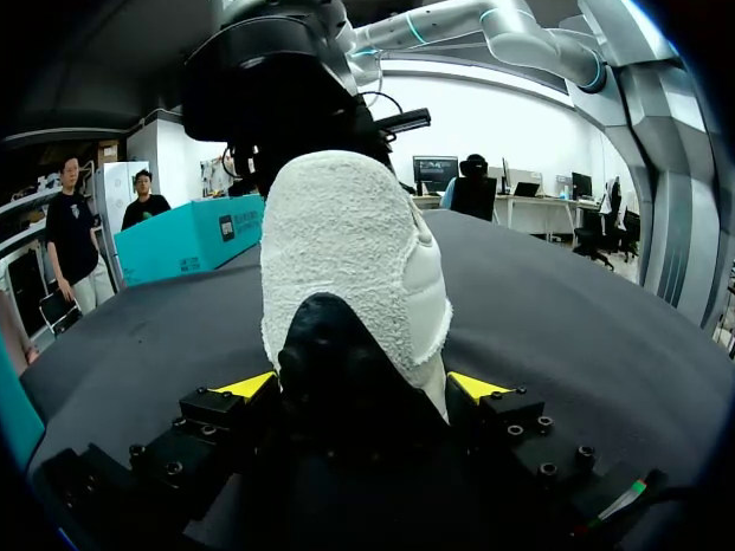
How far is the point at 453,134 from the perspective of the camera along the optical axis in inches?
111.49

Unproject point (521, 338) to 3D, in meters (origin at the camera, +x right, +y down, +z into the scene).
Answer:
(0.111, 0.045, 0.151)

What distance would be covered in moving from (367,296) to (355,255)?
1.3 centimetres

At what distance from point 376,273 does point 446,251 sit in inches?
12.86

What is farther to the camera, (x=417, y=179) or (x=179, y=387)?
(x=417, y=179)

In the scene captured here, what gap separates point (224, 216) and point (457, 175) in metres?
3.099

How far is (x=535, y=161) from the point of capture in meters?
2.891

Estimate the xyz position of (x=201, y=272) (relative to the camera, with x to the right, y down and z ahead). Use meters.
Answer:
(-0.315, -0.008, 0.402)

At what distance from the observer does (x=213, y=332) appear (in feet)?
0.649

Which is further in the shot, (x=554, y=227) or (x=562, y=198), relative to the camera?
(x=554, y=227)

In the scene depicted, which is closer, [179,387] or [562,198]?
[179,387]

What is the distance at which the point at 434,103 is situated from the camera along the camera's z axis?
2694mm

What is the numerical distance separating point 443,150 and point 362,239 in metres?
3.425

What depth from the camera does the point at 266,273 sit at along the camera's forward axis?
0.085 metres

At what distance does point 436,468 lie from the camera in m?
0.075

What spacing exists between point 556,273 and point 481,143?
11.321 ft

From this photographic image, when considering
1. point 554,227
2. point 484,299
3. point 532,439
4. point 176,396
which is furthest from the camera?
point 554,227

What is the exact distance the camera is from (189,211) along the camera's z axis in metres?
0.359

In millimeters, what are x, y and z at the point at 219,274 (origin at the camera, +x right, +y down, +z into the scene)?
(-257, -3, 382)

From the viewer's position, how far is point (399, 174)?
9.925ft

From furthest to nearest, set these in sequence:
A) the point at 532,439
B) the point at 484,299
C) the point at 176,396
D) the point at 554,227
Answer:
1. the point at 554,227
2. the point at 484,299
3. the point at 176,396
4. the point at 532,439

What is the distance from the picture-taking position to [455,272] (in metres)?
0.288

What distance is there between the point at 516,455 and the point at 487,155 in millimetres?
3721
